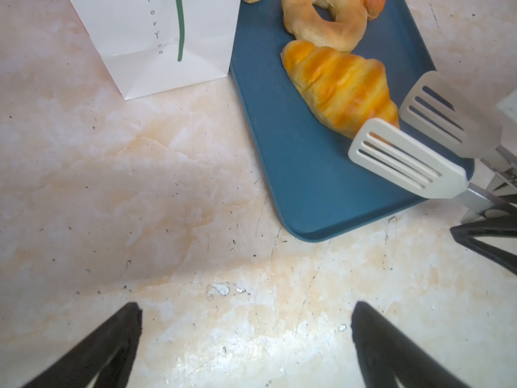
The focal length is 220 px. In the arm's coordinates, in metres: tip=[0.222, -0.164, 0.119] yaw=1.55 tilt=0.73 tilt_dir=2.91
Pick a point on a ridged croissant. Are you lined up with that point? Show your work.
Ridged croissant: at (340, 84)
Going straight down, the gripper lands at: (220, 281)
Gap right in the picture: about 0.107 m
Gap up in the picture: about 0.173 m
Picture right, in the arm's axes = (cos(yaw), sin(yaw)) = (cos(1.55), sin(1.55)) = (0.021, 1.000)
Picture up, in the arm's axes = (-sin(yaw), cos(yaw)) = (-1.000, 0.021)
Move = gap right * picture right + gap up * picture up = 0.107 * (0.021, 1.000) + 0.173 * (-1.000, 0.021) = (-0.171, 0.111) m
Goal = tip + move = (0.222, -0.164) + (-0.171, 0.111) = (0.051, -0.053) m
Length of the move = sqrt((-0.171)^2 + 0.111^2) = 0.204 m
Lined up (within 0.02 m)? 0.204 >= 0.02, so no
